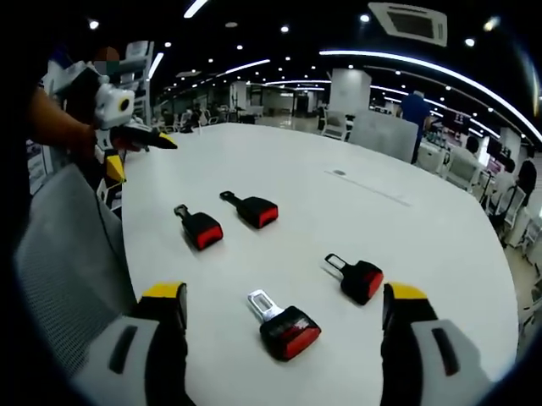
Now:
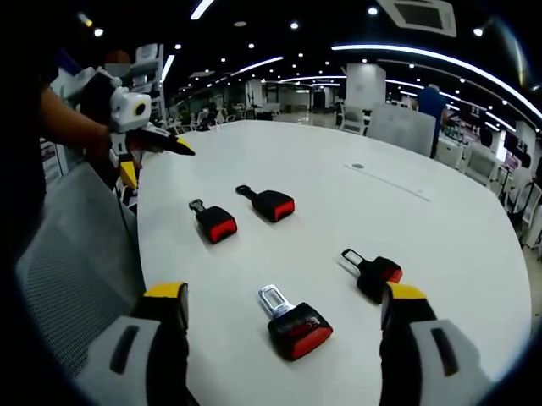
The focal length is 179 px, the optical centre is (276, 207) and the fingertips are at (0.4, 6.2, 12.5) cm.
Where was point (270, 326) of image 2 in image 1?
[262, 329]
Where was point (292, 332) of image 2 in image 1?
[283, 334]
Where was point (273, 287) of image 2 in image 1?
[261, 292]
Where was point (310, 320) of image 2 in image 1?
[300, 322]
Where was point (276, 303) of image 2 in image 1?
[265, 307]
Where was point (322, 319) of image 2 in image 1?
[311, 321]
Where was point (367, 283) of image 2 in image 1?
[351, 286]
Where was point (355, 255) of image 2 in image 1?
[338, 259]
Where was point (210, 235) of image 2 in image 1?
[197, 242]
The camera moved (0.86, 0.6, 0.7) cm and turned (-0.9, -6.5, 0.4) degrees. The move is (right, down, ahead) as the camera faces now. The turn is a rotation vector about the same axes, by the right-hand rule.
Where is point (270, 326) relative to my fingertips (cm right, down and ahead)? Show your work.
In image 1: (262, 329)
Lens distortion: too large to triangulate
Depth: about 13.7 cm
Right of the camera: about -0.6 cm
Down from the camera: about 10.8 cm
From the fingertips = (right, down, depth) - fingertips = (-0.6, 10.8, 13.7) - (0.4, 6.2, 12.5) = (-1.0, 4.6, 1.2) cm
Between the fingers? no
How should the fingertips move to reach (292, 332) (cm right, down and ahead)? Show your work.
In image 1: (283, 334)
Lens distortion: too large to triangulate
Depth: about 12.7 cm
Right of the camera: about 1.3 cm
Down from the camera: about 10.8 cm
From the fingertips = (right, down, depth) - fingertips = (1.3, 10.8, 12.7) - (0.4, 6.2, 12.5) = (0.9, 4.6, 0.2) cm
Between the fingers? no
